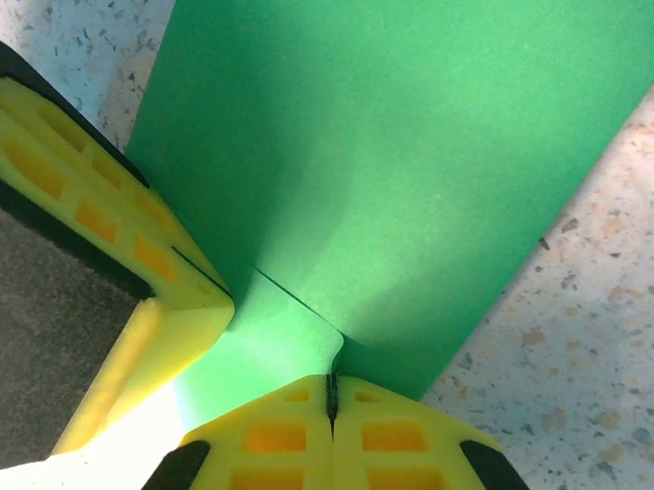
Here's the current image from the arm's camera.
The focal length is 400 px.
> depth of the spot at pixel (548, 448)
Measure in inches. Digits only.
3.1
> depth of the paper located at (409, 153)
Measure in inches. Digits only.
3.2
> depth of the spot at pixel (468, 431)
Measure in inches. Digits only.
2.6
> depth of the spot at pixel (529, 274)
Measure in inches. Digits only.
3.0
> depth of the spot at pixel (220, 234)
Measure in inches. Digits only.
3.9
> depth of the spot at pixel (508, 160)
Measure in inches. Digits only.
2.9
